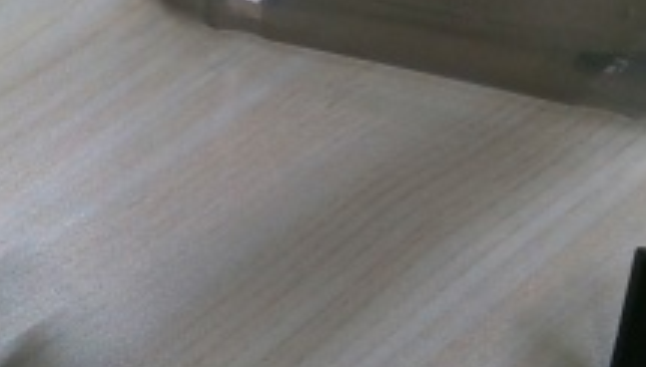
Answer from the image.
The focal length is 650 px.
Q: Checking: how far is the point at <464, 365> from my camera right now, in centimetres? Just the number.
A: 10.3
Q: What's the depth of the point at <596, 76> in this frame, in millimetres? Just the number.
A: 133
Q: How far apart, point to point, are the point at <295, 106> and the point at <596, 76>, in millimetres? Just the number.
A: 58
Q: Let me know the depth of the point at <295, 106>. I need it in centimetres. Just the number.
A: 12.3
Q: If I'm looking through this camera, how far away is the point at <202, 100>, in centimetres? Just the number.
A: 12.2
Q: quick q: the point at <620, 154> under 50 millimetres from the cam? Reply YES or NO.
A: NO
